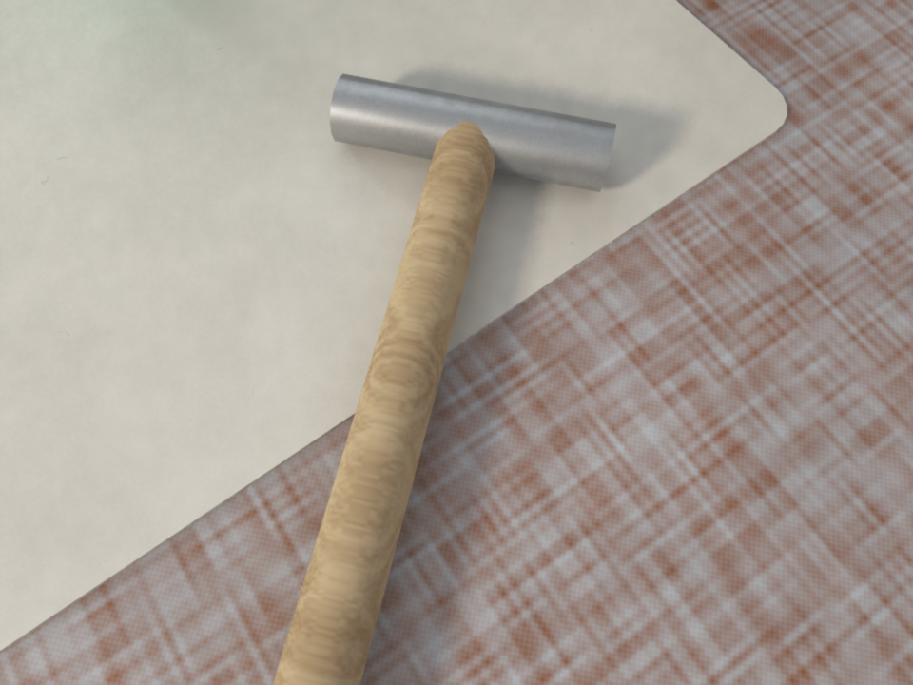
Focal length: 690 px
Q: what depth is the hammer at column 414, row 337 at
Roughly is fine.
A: Around 23 cm.
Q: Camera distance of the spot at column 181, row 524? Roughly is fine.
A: The depth is 23 cm.
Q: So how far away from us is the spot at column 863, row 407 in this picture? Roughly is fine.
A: Approximately 25 cm.
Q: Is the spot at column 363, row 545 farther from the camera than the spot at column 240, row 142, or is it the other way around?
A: Farther: the spot at column 240, row 142
